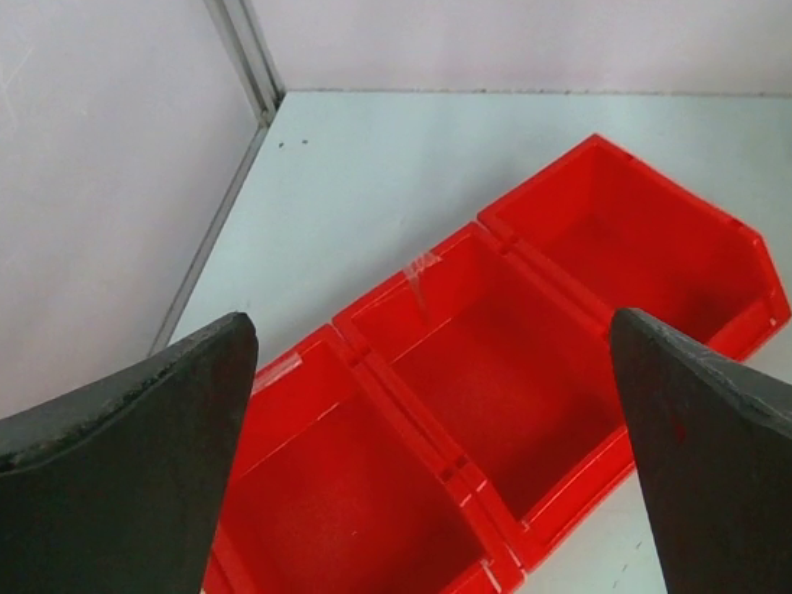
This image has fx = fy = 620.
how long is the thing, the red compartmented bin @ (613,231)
~18.9 cm
